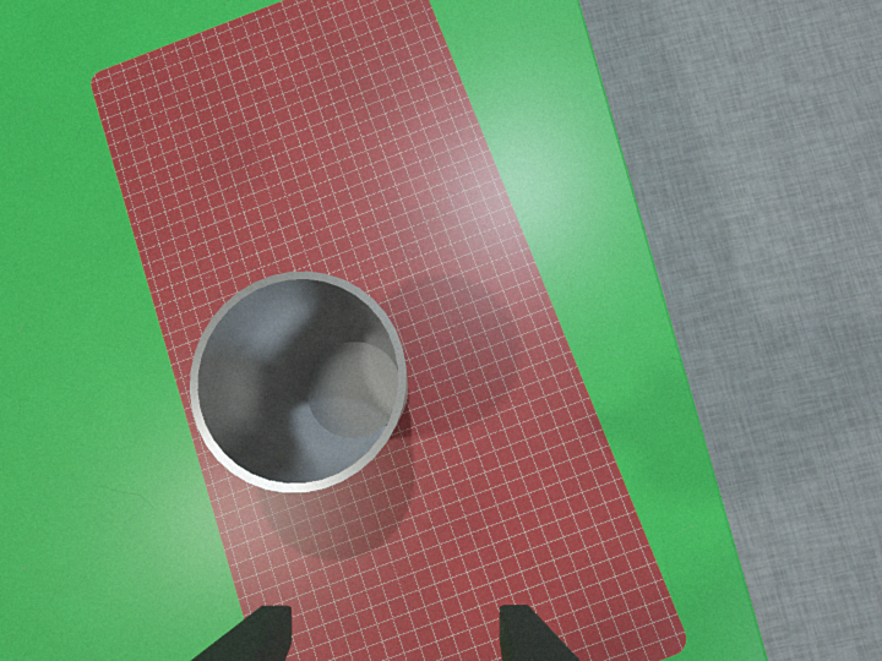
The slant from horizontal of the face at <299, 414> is 83°.
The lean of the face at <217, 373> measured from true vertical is 7°.
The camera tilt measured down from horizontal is 81°.
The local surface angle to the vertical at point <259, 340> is 7°.
